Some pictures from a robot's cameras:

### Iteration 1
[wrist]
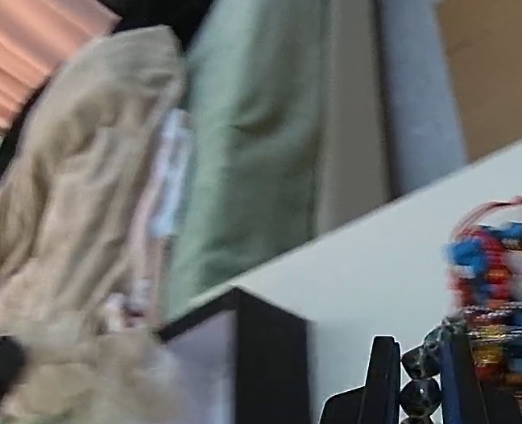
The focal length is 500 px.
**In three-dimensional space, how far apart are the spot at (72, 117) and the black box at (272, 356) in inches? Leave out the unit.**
22.4

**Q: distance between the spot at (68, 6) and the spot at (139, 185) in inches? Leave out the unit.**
59.0

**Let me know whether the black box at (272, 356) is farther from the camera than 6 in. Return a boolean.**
true


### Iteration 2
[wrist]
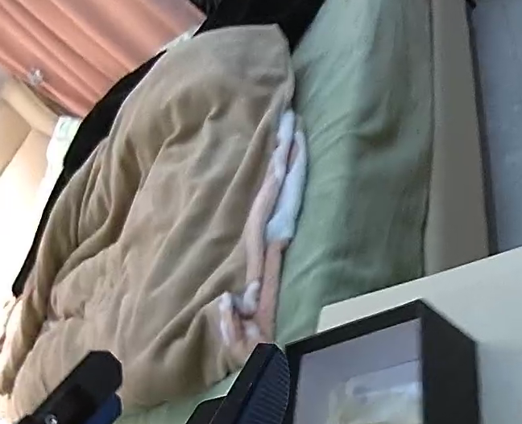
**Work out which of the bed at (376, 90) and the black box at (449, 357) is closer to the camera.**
black box

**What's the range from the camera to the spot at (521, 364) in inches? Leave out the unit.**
9.0

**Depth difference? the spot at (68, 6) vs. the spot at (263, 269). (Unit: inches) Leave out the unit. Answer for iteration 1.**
54.0

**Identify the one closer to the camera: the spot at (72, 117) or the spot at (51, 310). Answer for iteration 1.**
spot at (51, 310)


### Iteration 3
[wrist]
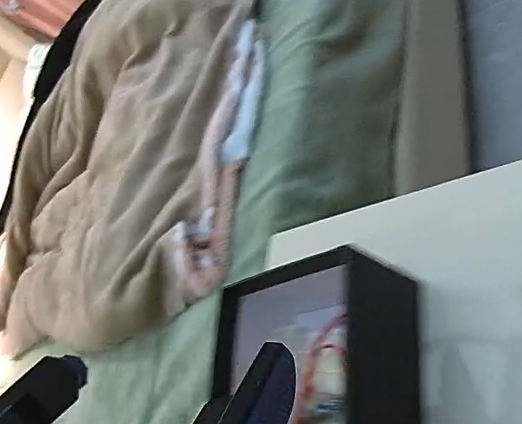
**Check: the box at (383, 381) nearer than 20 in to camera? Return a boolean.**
true

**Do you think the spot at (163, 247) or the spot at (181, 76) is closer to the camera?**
spot at (163, 247)

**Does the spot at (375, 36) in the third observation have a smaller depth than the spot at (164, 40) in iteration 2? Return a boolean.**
true

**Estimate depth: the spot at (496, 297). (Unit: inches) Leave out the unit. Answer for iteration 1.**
6.8

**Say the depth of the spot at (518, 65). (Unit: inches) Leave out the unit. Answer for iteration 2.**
42.2

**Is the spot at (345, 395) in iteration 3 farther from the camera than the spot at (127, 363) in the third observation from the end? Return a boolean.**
false

